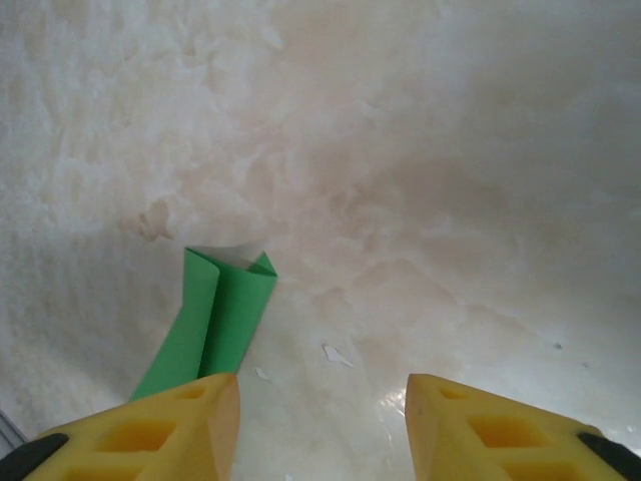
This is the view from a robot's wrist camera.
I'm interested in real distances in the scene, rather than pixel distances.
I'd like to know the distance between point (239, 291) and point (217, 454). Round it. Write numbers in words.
thirteen centimetres
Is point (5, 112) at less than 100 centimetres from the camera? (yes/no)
yes
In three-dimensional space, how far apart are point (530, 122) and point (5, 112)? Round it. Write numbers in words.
fifty-eight centimetres
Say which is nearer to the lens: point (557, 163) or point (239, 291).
point (557, 163)
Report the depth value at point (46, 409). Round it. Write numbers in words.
forty-five centimetres
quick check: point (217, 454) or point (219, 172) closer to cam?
point (217, 454)
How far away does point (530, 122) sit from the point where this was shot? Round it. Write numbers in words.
twelve centimetres
